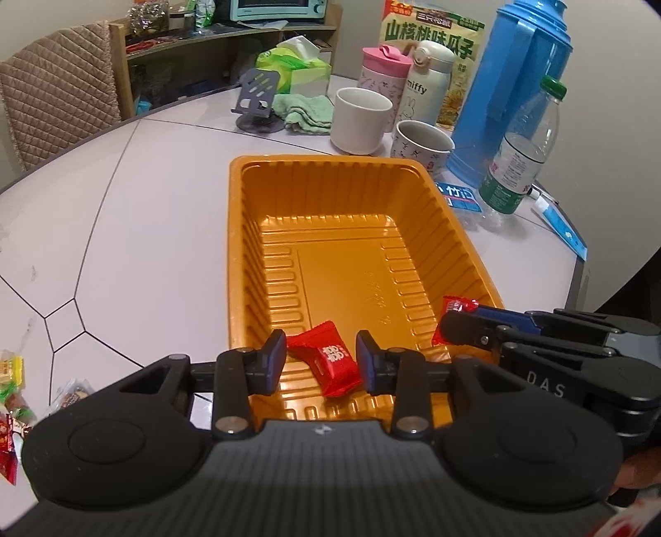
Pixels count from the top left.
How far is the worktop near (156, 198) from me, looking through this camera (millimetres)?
343 mm.

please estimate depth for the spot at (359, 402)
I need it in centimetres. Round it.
23 cm.

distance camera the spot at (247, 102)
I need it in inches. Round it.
17 in.

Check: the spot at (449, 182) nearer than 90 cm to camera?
Yes.

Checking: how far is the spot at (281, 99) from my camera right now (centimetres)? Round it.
48 cm.

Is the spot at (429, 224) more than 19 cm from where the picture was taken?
Yes.

